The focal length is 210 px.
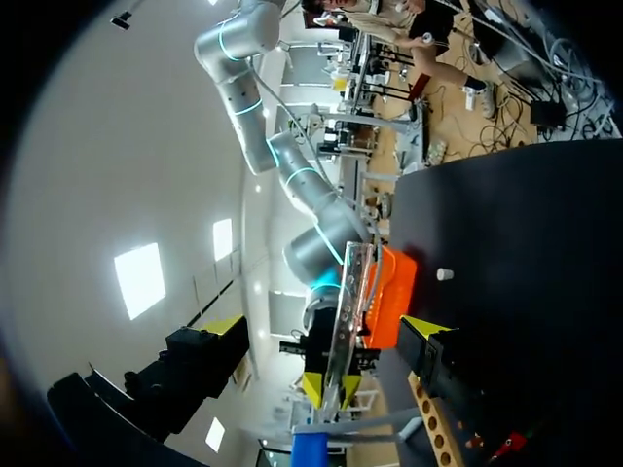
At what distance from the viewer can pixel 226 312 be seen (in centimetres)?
323.7

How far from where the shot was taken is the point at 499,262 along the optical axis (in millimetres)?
202

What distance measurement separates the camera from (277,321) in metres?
5.96

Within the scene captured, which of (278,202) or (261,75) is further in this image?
(278,202)

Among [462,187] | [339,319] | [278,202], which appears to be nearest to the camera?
[339,319]

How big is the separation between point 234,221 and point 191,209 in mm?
1336

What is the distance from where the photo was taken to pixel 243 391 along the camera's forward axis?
11.462ft

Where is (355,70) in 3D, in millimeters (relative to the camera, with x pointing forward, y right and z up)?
(1710, 383, 1968)

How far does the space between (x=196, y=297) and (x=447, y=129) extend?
339.1 centimetres

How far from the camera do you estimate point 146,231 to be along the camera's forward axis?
142.8cm

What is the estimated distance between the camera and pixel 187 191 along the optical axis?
2.03m

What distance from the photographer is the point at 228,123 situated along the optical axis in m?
2.65

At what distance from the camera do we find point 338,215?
408mm

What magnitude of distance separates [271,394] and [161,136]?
5.45 m

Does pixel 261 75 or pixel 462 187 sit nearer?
pixel 462 187

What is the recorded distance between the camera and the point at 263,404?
12.013 ft

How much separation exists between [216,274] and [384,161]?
3400 millimetres

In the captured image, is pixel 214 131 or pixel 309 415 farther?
pixel 309 415

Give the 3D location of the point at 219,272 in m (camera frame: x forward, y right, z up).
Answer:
(3.014, -1.643, -0.469)

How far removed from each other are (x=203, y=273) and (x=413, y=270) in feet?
9.28

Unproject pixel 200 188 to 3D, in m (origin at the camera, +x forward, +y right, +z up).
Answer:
(2.301, -1.595, 0.727)

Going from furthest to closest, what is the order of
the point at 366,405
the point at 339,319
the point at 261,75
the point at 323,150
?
the point at 323,150 → the point at 261,75 → the point at 366,405 → the point at 339,319

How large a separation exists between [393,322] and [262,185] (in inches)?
183.58
